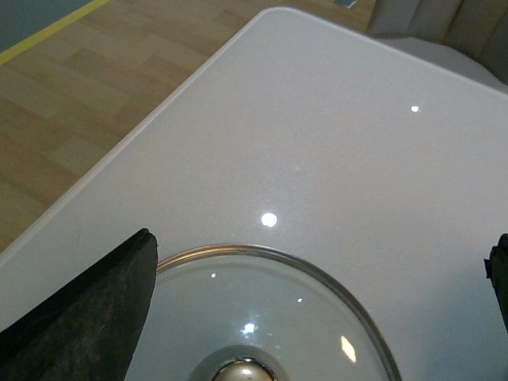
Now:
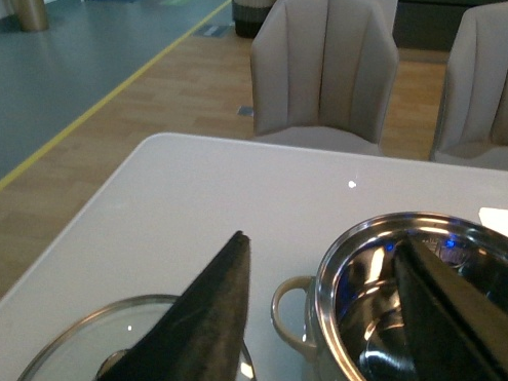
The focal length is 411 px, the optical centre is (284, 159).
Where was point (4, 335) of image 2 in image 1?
[70, 244]
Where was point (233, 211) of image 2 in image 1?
[377, 143]
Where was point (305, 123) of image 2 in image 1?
[428, 36]
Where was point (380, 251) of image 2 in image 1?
out of view
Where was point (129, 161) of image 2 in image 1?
[245, 35]
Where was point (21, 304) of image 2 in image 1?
[94, 204]
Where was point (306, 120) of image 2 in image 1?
[431, 33]
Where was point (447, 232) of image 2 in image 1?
out of view
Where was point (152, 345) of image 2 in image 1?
on the gripper
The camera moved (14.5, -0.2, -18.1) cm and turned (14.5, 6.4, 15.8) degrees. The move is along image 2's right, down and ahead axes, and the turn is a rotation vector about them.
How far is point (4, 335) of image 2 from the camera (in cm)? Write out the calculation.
Match in image 1: (70, 244)
Lens distortion: small
Corrected for the turn = (70, 244) rotated by (-14.5, -6.4, -15.8) degrees = (32, 446)
Parallax in y = 446 - 335 = 111 px
Pixels from centre = 446 - 159 = 287 px
Depth = (focal length × move down - pixels from centre × move ahead) / parallax = (411 × (-0.2) - 287 × (-18.1)) / 111 = (-82.2 - (-5194.7)) / 111 = 5112.5 / 111 = 46.1 cm
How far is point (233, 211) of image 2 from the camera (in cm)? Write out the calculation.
Match in image 1: (377, 143)
Lens distortion: small
Corrected for the turn = (377, 143) rotated by (-14.5, -6.4, -15.8) degrees = (338, 228)
Parallax in x = 338 - 233 = 105 px
Pixels from centre = 338 - 284 = 54 px
Depth = (focal length × move right - pixels from centre × move ahead) / parallax = (411 × 14.5 - 54 × (-18.1)) / 105 = (5959.5 - (-977.4)) / 105 = 6936.9 / 105 = 66.1 cm
